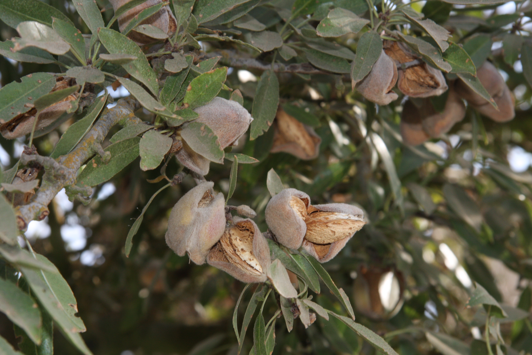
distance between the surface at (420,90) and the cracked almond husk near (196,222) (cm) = 18.1
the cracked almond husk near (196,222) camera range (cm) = 32.6
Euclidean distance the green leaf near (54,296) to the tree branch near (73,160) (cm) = 6.7
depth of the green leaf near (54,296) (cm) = 30.2
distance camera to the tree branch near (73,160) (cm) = 32.6
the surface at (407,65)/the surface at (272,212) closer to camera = surface at (272,212)
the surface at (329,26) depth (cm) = 38.0
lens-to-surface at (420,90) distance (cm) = 42.2
